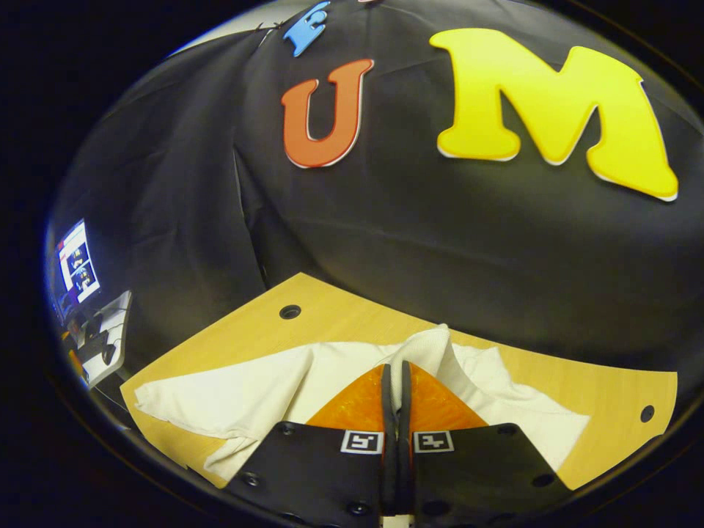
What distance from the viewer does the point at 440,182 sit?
331mm

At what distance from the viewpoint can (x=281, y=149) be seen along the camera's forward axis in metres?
0.574

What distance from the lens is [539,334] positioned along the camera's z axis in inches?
11.84

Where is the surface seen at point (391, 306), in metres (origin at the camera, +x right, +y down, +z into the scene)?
(0.091, 0.113, 0.540)

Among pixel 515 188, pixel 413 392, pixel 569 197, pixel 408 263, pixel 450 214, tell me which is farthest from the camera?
pixel 408 263

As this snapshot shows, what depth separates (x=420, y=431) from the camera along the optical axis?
6.4 centimetres

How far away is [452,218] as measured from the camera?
343 mm

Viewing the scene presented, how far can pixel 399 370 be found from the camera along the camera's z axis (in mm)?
121

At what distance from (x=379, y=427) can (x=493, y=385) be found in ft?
1.068

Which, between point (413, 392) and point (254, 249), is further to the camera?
point (254, 249)

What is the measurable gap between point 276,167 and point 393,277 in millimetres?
499

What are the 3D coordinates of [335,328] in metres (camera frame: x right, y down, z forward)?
(-0.040, 0.160, 0.497)

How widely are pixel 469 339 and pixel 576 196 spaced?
0.350 meters

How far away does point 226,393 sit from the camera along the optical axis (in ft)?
1.090

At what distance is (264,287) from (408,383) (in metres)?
0.940

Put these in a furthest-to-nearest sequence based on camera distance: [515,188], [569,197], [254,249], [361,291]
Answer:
[254,249], [361,291], [515,188], [569,197]

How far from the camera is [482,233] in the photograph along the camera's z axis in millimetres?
316

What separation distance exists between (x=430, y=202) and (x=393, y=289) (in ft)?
0.766

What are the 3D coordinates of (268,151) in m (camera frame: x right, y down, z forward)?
(-0.273, -0.387, 0.618)

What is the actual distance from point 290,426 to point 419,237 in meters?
0.387

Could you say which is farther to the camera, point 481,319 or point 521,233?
point 481,319

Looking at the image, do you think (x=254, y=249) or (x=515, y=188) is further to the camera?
(x=254, y=249)

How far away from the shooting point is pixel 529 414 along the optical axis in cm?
19.6
